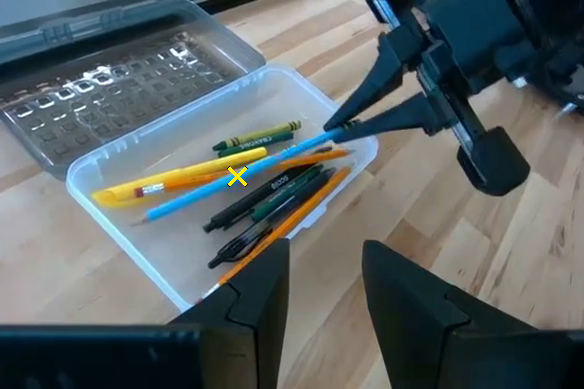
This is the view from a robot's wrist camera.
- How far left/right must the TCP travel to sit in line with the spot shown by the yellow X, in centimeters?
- From here, 5.8 cm left.
